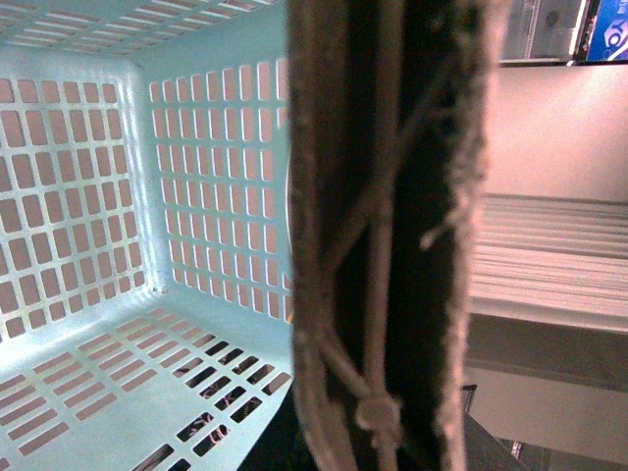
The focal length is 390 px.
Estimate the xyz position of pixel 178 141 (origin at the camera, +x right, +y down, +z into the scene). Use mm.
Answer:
(-105, -77, 304)

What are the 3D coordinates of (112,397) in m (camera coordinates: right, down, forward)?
(-0.132, 0.103, 0.256)

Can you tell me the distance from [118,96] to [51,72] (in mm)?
49

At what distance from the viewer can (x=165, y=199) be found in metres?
0.333

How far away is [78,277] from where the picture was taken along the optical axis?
307 mm

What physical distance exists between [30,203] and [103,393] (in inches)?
5.50

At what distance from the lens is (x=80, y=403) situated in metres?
0.253

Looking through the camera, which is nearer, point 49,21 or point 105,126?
point 49,21

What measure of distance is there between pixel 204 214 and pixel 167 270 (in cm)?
8.0

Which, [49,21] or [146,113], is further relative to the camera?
[146,113]

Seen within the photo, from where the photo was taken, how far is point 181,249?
0.342 meters

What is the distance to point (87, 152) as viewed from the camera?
0.293 metres

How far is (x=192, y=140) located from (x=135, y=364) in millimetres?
170

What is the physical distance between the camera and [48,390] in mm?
265

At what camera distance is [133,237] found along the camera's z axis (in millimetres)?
338

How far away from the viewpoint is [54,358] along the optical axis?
293mm

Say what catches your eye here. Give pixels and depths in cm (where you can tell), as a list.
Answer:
- basket [99,195]: 30.7 cm
- blurred dark strip [392,235]

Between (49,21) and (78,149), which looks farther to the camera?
(78,149)
